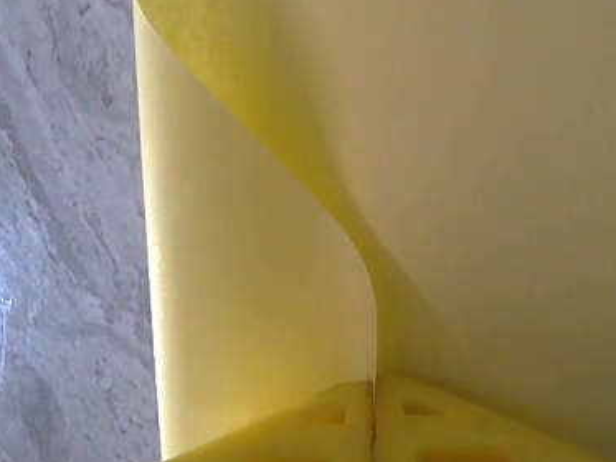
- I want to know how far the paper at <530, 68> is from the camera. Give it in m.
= 0.072
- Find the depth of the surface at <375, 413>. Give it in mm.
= 81
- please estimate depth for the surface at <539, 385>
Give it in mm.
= 81
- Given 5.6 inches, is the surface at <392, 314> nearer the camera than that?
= yes
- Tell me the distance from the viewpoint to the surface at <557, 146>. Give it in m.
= 0.073
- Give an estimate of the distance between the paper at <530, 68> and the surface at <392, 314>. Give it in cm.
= 3.8
